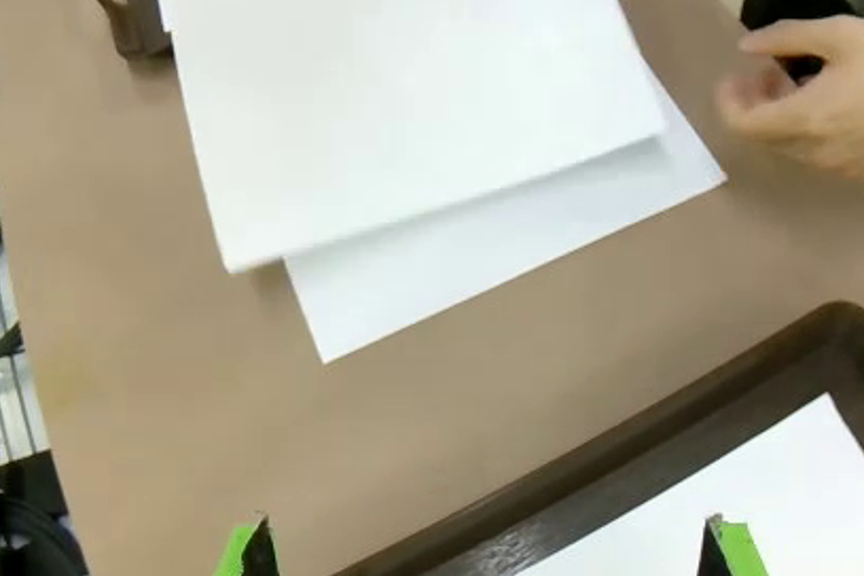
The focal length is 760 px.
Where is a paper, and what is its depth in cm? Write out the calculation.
Pixel: (363, 289)
Edge pixels: (306, 319), (691, 127)
Span in pixels = sqrt((691 - 306)^2 + (319 - 127)^2) = 430 px
Real span: about 29.5 cm
Depth = focal length * real span / span in pixels = 760 * 29.5 / 430 = 52.1 cm
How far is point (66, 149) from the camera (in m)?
0.56
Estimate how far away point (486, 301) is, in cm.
48.2
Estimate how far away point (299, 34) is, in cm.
47.0
